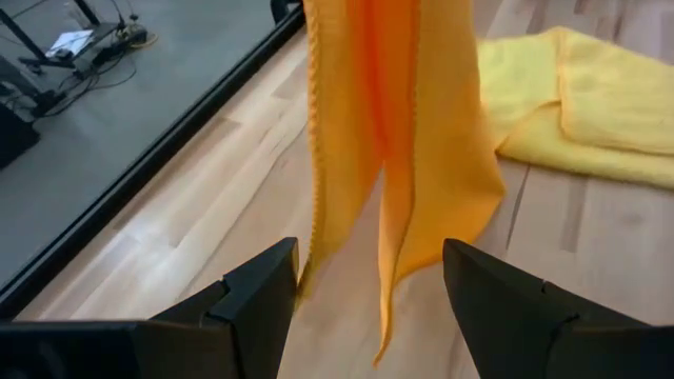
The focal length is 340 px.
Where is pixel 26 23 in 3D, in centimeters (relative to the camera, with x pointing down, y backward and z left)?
(-150.1, -300.8, 278.2)

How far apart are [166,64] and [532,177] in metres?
2.636

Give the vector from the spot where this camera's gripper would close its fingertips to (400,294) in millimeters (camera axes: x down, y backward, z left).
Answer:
(55, -138, -34)

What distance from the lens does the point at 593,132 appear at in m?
0.292

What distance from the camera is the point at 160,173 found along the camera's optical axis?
1.259 feet

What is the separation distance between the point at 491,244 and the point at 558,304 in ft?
0.689

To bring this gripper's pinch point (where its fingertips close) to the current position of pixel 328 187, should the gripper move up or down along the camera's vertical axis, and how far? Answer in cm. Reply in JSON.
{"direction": "up", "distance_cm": 2.0}

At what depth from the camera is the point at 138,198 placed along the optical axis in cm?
36.6

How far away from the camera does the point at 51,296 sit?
30.9cm

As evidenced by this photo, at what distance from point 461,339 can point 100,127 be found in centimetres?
240.5

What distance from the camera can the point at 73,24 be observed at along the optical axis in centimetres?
275.9

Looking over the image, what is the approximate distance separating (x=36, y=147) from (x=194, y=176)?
7.703ft

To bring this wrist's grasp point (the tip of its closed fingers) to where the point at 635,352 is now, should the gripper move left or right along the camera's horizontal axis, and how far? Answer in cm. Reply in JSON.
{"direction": "right", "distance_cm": 2.8}

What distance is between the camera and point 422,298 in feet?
0.798

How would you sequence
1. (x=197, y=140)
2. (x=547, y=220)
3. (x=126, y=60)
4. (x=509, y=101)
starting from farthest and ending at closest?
(x=126, y=60) > (x=197, y=140) > (x=509, y=101) > (x=547, y=220)

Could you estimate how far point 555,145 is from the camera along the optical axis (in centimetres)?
29.3

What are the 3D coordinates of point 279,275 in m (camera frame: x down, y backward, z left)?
(0.020, -0.083, 0.015)

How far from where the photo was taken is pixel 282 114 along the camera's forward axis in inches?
16.03

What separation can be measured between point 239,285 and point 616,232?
0.284 metres

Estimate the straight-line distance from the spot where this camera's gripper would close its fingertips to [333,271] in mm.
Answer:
168

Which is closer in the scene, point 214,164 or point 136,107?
point 214,164

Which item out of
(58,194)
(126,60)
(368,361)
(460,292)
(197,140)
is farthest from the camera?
(126,60)

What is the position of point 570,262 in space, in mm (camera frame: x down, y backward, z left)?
(50, -240, -164)

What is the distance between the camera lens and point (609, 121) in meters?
0.298

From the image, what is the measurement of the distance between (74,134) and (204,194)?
7.429ft

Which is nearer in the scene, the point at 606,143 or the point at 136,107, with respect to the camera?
the point at 606,143

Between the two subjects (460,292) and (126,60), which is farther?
(126,60)
